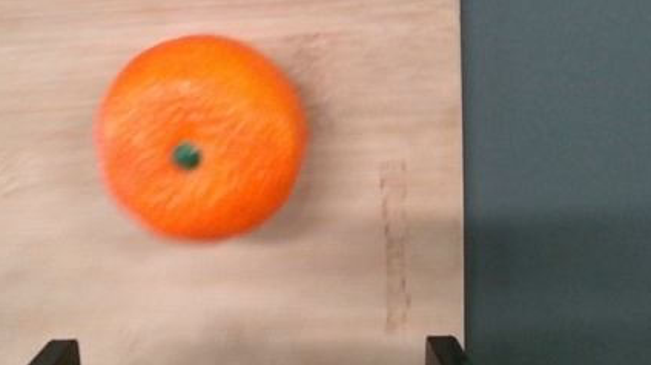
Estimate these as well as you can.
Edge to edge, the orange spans 6 cm.
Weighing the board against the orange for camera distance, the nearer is the orange.
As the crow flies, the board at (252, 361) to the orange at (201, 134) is 11 cm.
